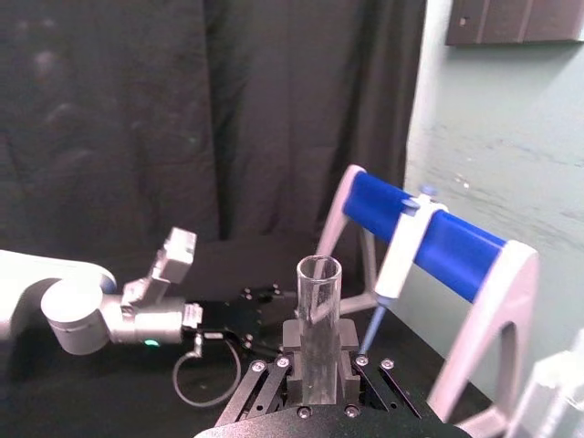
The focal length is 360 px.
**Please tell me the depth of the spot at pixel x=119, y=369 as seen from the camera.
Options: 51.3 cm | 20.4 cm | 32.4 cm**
51.3 cm

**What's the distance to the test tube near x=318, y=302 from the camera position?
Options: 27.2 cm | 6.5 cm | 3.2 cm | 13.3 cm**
13.3 cm

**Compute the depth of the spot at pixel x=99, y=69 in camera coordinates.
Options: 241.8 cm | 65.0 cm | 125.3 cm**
65.0 cm

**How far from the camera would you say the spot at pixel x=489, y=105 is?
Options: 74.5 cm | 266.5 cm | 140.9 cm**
74.5 cm

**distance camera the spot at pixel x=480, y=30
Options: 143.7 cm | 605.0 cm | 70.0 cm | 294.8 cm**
70.0 cm

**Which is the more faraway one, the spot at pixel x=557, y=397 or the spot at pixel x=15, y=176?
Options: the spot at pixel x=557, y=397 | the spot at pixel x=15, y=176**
the spot at pixel x=15, y=176

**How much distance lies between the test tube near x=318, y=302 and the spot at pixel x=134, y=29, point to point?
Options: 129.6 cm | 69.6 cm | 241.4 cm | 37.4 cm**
69.6 cm

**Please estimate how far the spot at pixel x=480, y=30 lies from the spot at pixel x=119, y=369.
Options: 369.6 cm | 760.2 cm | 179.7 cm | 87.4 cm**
87.4 cm

